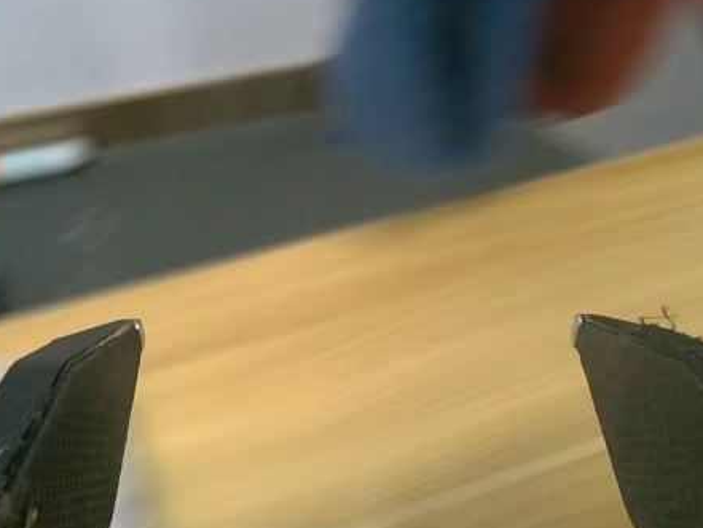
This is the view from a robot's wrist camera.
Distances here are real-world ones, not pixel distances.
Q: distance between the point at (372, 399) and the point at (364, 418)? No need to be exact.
7 millimeters
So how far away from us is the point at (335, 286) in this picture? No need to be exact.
216 millimeters
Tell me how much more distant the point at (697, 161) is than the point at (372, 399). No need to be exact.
66 millimeters
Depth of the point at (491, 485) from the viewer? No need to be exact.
179 millimeters
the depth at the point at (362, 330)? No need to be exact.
205 millimeters
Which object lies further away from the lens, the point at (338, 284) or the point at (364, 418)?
the point at (338, 284)
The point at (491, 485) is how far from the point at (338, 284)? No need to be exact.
81 millimeters
